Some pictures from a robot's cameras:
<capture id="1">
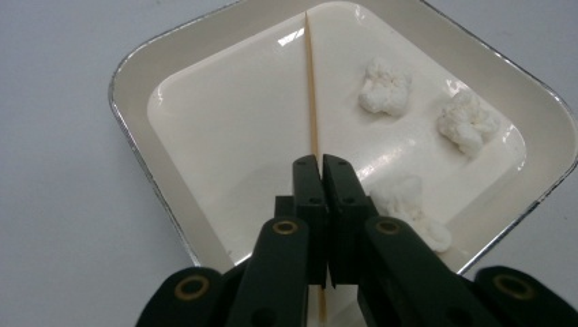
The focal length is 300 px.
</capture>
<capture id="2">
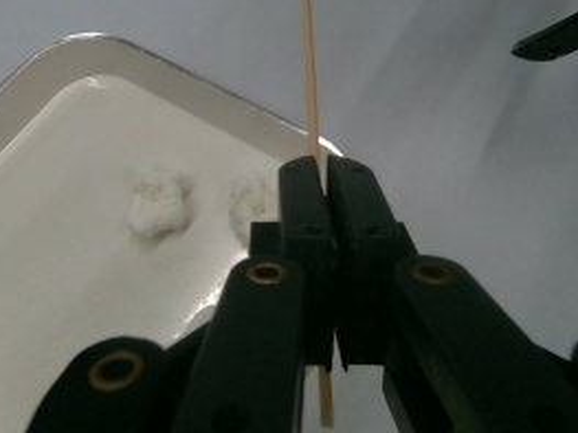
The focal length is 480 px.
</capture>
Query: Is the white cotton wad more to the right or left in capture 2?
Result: left
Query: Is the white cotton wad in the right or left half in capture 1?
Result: right
